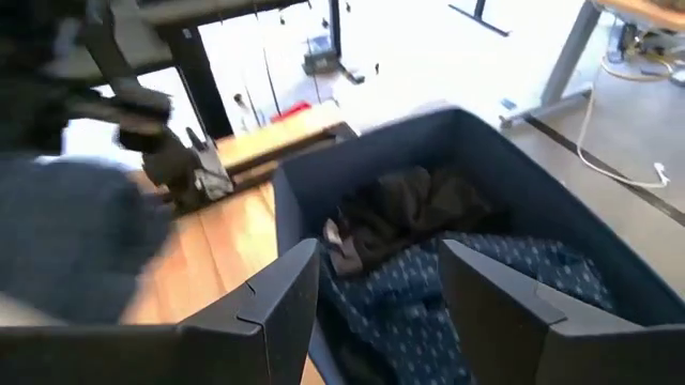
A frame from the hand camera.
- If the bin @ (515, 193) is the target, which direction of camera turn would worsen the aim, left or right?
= left
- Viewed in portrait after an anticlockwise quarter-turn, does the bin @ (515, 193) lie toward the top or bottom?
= top
